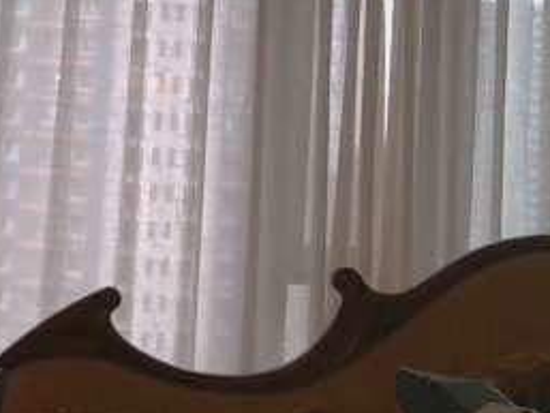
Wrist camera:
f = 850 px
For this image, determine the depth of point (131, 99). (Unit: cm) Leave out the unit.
252.2
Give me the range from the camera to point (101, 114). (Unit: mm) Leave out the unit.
2504
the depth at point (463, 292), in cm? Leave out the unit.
204.0
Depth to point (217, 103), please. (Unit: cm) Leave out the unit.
257.2
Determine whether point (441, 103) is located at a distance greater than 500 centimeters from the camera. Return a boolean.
False
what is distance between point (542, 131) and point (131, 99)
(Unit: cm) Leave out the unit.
129.3
